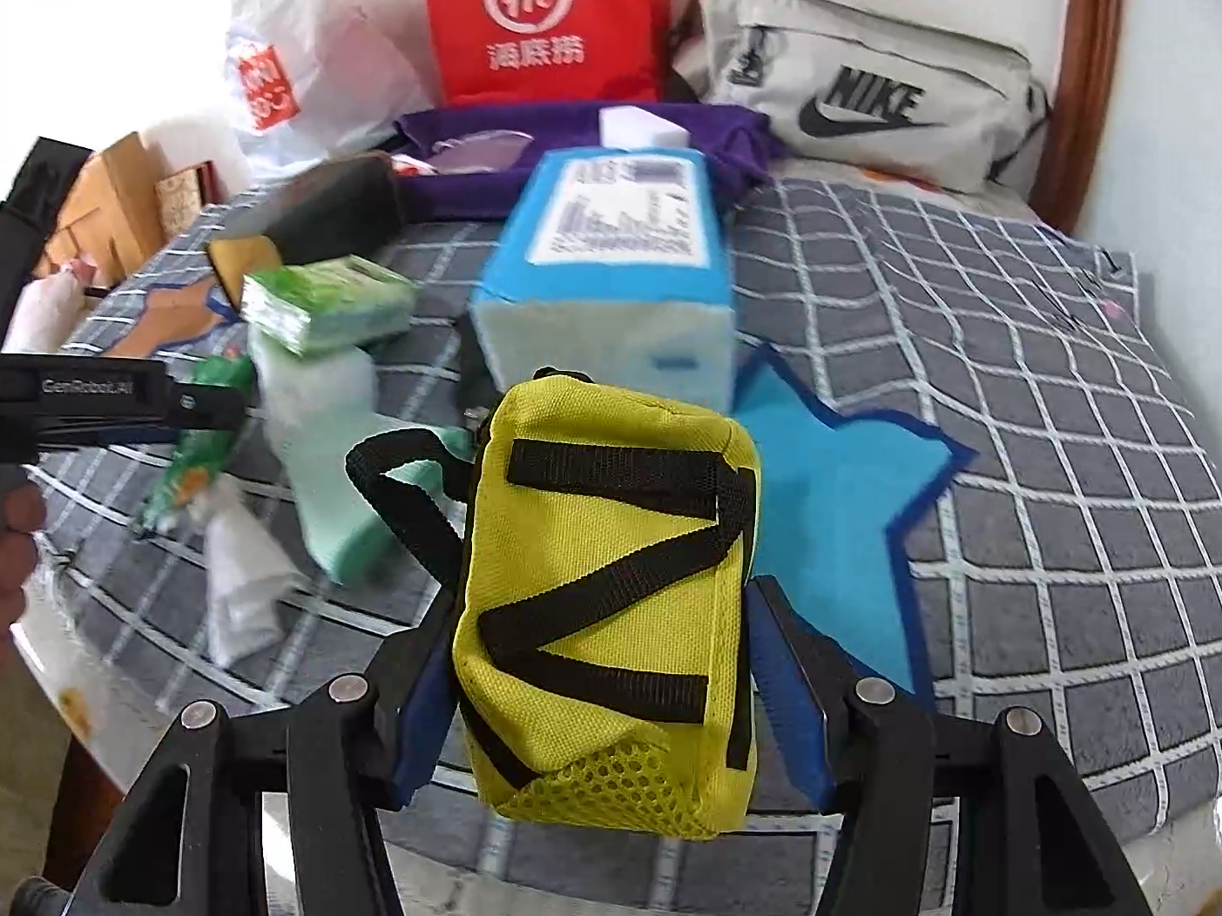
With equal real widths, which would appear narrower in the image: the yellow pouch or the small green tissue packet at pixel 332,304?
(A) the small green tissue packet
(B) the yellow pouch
(A) the small green tissue packet
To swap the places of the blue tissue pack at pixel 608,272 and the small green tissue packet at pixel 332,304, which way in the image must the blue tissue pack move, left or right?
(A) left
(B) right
(A) left
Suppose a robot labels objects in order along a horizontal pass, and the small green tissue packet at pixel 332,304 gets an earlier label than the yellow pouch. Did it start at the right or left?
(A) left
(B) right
(A) left
